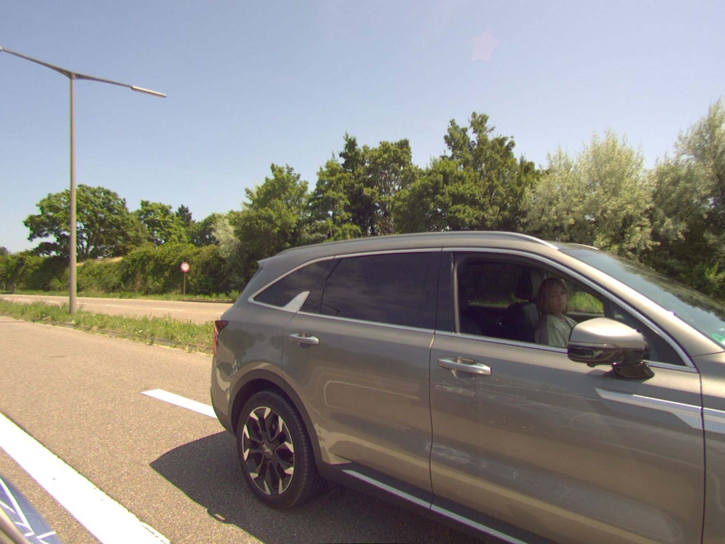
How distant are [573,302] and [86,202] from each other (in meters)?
64.9

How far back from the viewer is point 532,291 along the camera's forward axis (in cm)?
298

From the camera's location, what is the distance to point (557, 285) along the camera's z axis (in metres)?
2.89

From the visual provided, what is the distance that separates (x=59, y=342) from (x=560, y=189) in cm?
2040

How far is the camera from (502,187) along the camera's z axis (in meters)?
24.4

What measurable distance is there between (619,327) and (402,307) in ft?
4.98

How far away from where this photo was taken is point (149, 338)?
11.0 meters

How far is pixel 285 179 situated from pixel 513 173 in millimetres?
13982

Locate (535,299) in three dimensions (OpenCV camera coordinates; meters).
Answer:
(1.21, 0.19, 3.14)

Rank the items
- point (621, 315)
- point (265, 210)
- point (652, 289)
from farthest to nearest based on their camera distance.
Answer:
point (265, 210) > point (621, 315) > point (652, 289)

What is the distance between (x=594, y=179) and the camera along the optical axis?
69.0 feet

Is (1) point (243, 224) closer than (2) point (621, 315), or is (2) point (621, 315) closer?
(2) point (621, 315)

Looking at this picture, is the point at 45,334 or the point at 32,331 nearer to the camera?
the point at 45,334

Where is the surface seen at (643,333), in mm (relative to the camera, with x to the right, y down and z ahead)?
(1657, 354, 2648)

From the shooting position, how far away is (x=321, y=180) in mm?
29009

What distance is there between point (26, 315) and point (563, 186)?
77.8 feet

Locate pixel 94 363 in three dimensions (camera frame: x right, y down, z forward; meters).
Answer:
(-4.88, 1.62, 8.33)

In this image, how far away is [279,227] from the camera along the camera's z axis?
28144mm

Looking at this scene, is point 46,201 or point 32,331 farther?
point 46,201

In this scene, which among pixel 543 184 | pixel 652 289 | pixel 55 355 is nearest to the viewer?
pixel 652 289

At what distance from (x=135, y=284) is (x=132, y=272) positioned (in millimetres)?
1888

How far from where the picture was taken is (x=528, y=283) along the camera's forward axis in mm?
3038

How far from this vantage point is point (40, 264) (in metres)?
62.9
